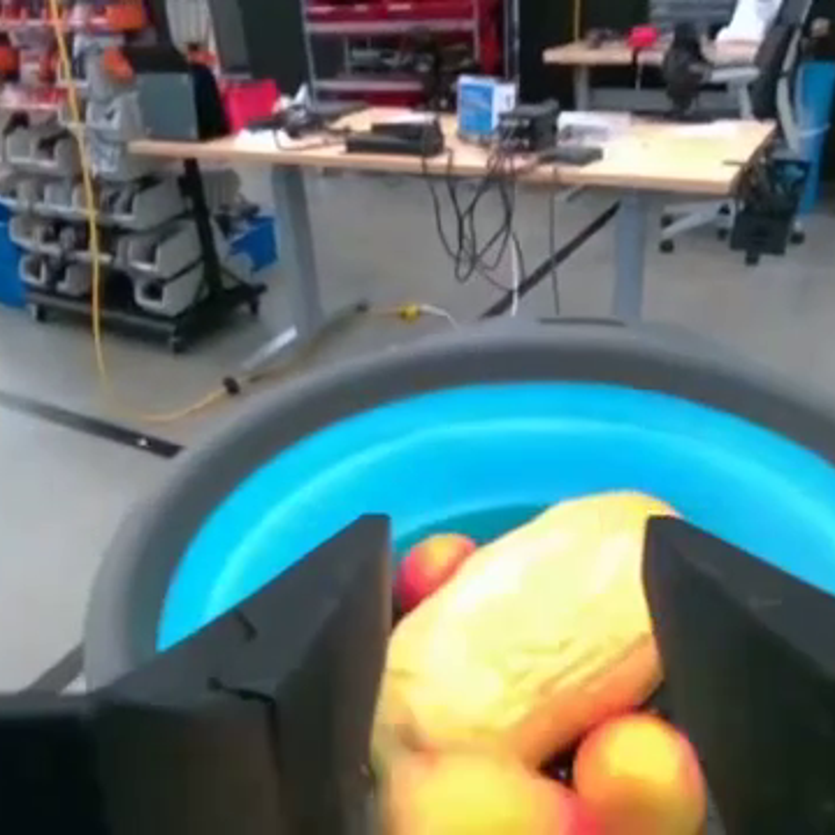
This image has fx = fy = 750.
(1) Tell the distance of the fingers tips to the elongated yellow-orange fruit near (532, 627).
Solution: About 0.079m.
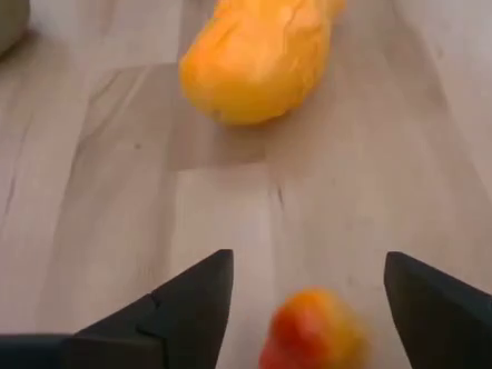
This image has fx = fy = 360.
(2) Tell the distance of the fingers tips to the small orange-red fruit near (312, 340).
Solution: About 0.022m.
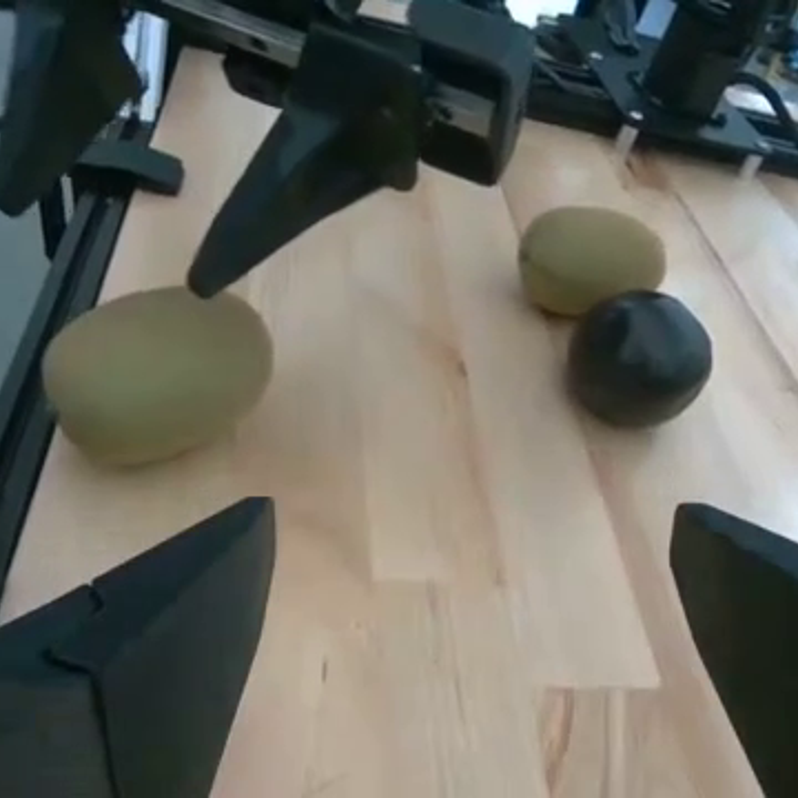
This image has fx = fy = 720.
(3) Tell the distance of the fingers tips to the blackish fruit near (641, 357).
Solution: About 0.191m.
